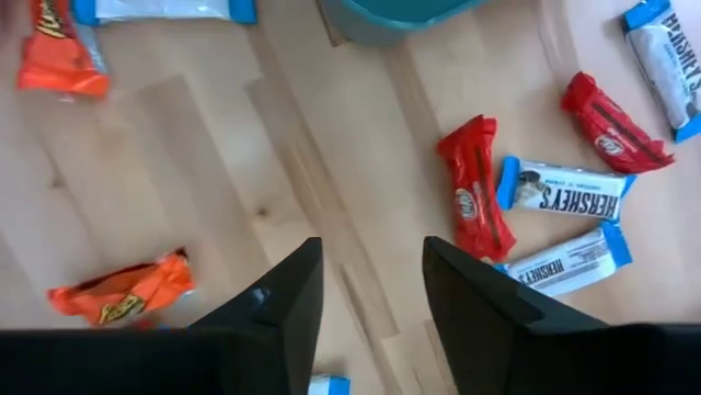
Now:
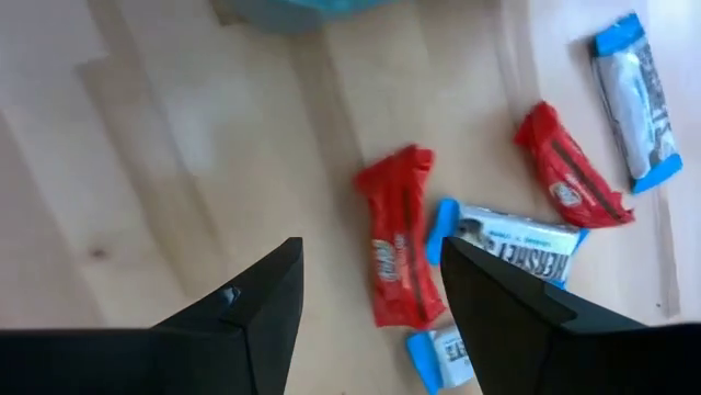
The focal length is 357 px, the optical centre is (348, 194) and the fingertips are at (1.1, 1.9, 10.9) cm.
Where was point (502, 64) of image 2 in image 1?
[546, 48]
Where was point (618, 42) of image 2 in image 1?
[646, 15]
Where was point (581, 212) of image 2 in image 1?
[624, 159]
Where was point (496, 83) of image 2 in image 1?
[543, 64]
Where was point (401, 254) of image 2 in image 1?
[478, 198]
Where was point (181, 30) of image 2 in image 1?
[308, 53]
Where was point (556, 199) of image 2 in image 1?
[602, 149]
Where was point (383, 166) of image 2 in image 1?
[457, 134]
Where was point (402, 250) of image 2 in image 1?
[478, 195]
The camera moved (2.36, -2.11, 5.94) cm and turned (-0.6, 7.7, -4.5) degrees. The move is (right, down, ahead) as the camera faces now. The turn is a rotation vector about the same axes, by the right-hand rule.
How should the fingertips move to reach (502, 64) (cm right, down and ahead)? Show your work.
Same point in image 1: (546, 48)
Lens distortion: small
Corrected for the turn = (546, 48) rotated by (0.6, -7.7, 4.5) degrees = (498, 66)
Shift in x = 498 - 502 = -4 px, too small to triangulate
Estimated depth ~ 17.4 cm
Right of the camera = (x - centre x) * depth / focal length = (502 - 348) * 17.4 / 357 = 7.5 cm
Down from the camera = (y - centre y) * depth / focal length = (64 - 194) * 17.4 / 357 = -6.3 cm
Offset = (right, down, depth) - fingertips = (7.5, -6.3, 17.4) - (1.1, 1.9, 10.9) = (6.4, -8.2, 6.5) cm
Is that point where the fingertips would close? no
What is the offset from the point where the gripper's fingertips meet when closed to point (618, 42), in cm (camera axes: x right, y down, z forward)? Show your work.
Same point in image 1: (646, 15)
Lens distortion: small
Corrected for the turn = (646, 15) rotated by (0.6, -7.7, 4.5) degrees = (585, 48)
Shift in x = 585 - 618 = -33 px
Pixels from centre = 585 - 348 = 237 px
Depth = (focal length * move right - pixels from centre * move ahead) / shift = (357 * 2.36 - 237 * 5.94) / (-33) = (842.52 - 1407.78) / (-33) = -565.26 / (-33) = 17.1 cm
Right of the camera ~ 13.1 cm
Down from the camera ~ -7.4 cm
Offset = (right, down, depth) - fingertips = (13.1, -7.4, 17.1) - (1.1, 1.9, 10.9) = (12.0, -9.3, 6.2) cm
Is that point where the fingertips would close? no
